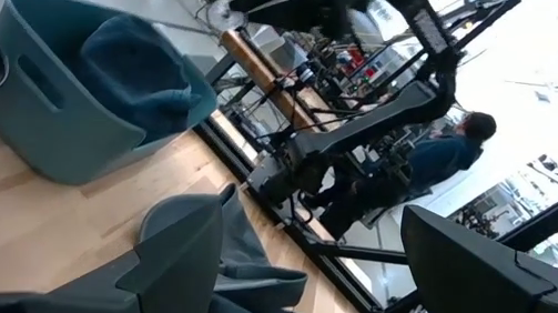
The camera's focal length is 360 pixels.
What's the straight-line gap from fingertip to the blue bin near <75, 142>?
Something like 32.6 cm.
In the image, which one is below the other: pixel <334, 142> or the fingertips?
The fingertips appear below pixel <334, 142> in the image.
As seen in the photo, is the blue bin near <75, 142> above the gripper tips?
Yes.
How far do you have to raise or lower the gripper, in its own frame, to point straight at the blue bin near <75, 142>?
Shift 4.7 cm down.
